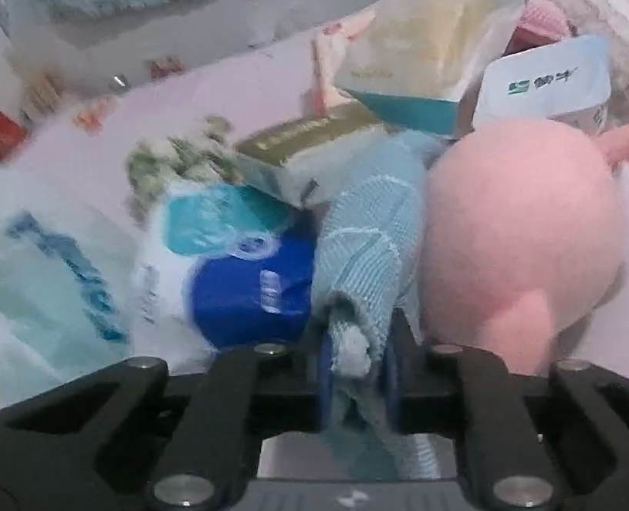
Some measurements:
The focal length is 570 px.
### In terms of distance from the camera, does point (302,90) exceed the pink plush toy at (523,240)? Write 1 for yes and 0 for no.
1

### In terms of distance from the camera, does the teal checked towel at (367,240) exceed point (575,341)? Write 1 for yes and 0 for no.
0

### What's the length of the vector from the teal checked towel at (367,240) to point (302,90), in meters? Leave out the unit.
0.374

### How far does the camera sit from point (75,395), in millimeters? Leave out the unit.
81

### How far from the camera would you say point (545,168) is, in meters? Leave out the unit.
0.167

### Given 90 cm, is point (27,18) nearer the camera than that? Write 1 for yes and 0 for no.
0

